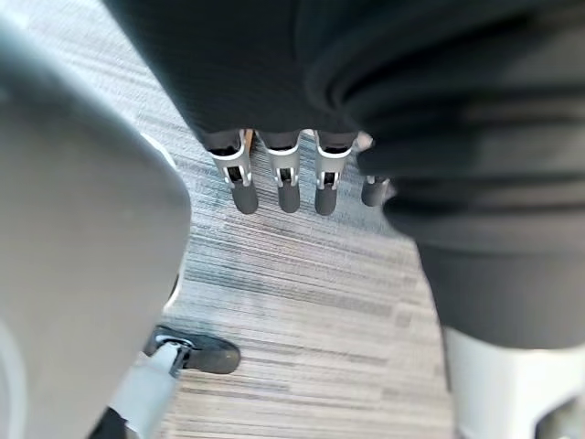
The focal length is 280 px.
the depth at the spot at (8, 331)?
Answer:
2.8 in
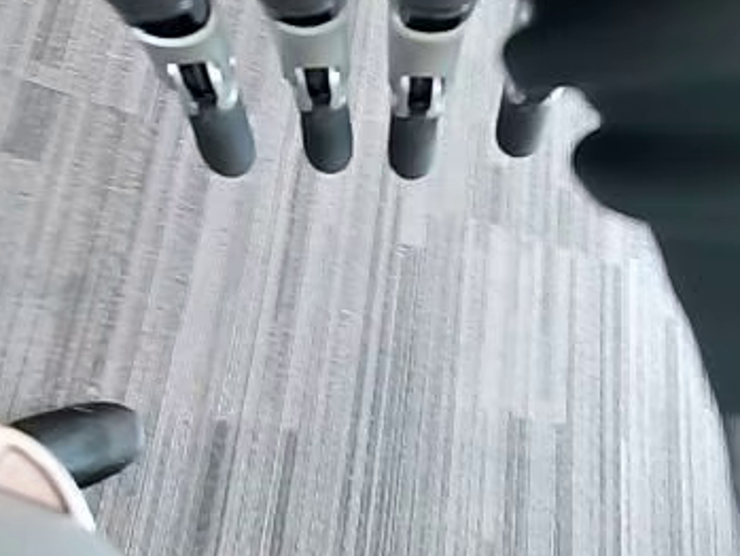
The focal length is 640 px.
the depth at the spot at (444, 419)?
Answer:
27.6 in
